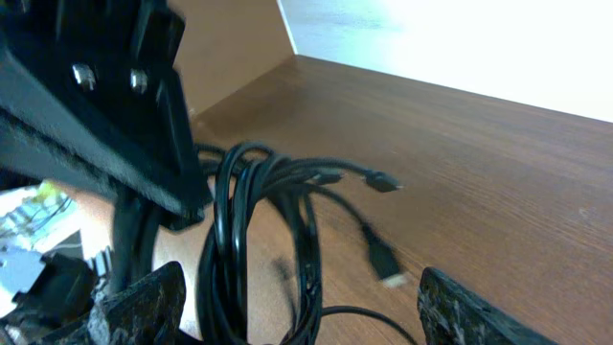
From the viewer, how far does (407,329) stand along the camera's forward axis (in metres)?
0.36

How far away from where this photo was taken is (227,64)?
0.96 meters

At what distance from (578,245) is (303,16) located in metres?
0.86

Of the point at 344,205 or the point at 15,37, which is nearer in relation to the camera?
the point at 15,37

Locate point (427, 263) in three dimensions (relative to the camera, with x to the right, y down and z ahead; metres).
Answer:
(0.164, 0.122, 0.410)

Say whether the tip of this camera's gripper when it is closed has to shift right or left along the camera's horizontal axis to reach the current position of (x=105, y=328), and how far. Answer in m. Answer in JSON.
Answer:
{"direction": "left", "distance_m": 0.038}

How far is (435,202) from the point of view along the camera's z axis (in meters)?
0.47

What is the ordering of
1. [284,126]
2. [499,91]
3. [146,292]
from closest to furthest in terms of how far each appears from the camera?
1. [146,292]
2. [499,91]
3. [284,126]

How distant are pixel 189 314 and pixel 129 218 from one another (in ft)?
1.37

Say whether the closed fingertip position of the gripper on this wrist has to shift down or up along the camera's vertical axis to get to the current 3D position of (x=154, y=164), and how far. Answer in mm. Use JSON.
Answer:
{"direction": "up", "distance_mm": 37}

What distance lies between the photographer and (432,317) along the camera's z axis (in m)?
0.09

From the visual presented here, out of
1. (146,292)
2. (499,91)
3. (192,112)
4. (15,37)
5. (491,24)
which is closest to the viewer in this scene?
(146,292)

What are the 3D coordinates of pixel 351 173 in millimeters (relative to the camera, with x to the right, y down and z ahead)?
(87, 5, 574)

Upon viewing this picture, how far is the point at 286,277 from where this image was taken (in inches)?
17.97

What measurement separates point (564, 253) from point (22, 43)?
505 mm

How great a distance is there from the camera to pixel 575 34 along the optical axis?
0.46 metres

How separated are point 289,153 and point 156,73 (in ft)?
1.77

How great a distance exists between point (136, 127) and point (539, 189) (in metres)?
0.51

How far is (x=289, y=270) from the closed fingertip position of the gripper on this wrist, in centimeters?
38.6

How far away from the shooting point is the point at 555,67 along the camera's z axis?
0.50m

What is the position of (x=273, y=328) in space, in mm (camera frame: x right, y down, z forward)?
(-40, 207, 407)

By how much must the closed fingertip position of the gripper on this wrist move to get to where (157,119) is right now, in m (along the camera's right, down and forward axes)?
(-0.065, -0.058, 0.042)

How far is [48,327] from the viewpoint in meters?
0.34

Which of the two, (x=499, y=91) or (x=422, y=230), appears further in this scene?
(x=499, y=91)

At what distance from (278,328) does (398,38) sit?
64.7 cm

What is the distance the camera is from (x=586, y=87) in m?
0.48

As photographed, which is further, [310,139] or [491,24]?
[310,139]
